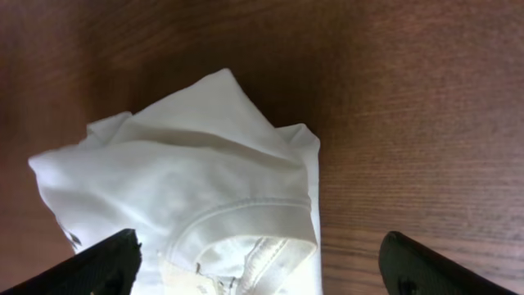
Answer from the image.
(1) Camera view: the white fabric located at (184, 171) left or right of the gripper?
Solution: left
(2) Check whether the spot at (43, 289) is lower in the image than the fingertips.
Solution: yes
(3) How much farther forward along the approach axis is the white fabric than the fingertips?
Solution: 0.047 meters
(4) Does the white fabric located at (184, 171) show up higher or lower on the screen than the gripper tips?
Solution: higher
